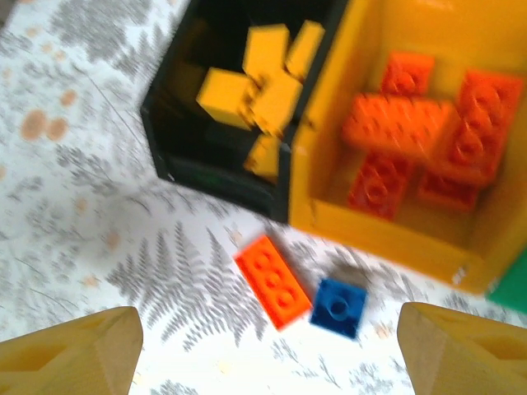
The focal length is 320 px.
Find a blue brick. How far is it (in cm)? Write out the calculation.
Pixel: (339, 300)
Endpoints: (315, 301), (361, 315)
Apparent size = √((361 - 315)² + (315 - 301)²) = 48 px
Physical size ≈ 3.0 cm
Distance from the camera = focal length × physical size / apparent size = 320 × 3.0 / 48 = 20.0 cm
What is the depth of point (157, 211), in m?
0.294
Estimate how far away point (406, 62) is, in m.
0.229
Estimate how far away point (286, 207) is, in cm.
21.1
